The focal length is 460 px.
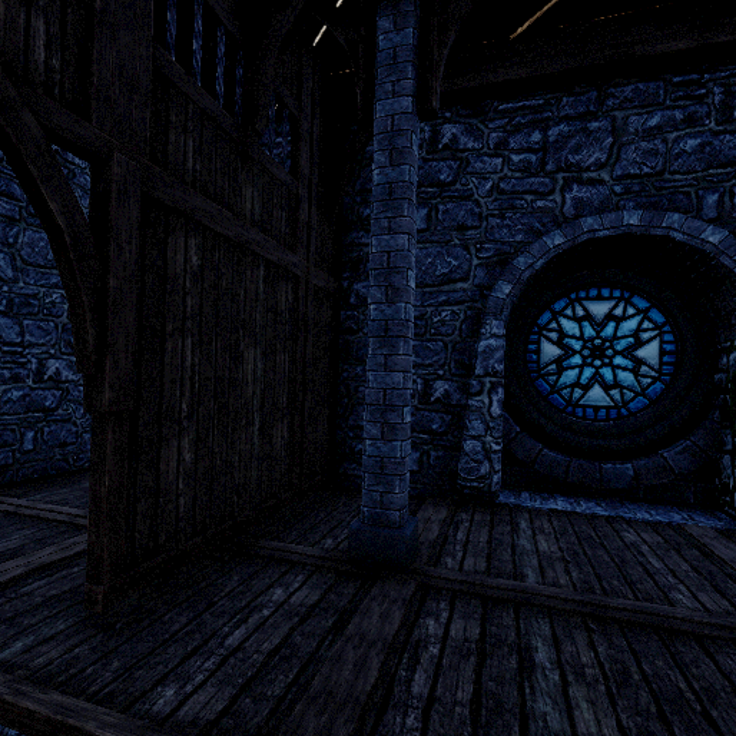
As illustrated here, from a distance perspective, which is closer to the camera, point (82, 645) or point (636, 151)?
point (82, 645)

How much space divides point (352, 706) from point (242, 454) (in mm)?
2653

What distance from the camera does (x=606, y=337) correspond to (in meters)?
7.22

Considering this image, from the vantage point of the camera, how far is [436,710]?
92.0 inches

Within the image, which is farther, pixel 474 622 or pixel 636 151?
pixel 636 151

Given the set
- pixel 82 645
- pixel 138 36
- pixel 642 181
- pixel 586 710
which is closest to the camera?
pixel 586 710

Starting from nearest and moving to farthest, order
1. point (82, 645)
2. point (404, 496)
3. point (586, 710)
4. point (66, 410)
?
point (586, 710) < point (82, 645) < point (404, 496) < point (66, 410)

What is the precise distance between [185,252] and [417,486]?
4663mm

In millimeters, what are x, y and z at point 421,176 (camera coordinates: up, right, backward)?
(2834, 771, -6926)

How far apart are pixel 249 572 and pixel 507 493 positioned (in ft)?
14.6

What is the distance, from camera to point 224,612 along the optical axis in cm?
317

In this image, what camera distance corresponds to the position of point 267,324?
494 centimetres

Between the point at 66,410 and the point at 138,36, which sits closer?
the point at 138,36

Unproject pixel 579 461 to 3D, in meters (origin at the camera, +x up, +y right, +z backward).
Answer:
(-1.40, 3.11, -7.01)

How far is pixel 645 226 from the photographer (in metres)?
6.02

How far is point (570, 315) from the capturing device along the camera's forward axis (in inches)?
290

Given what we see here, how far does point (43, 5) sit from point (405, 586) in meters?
4.47

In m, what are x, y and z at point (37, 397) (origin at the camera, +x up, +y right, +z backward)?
(-0.45, -5.05, -6.67)

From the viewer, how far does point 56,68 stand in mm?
2527

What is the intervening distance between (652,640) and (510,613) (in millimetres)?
889

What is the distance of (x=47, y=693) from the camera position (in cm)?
220

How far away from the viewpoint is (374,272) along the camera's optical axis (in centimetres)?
417

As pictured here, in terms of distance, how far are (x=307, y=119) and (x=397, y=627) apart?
5638mm
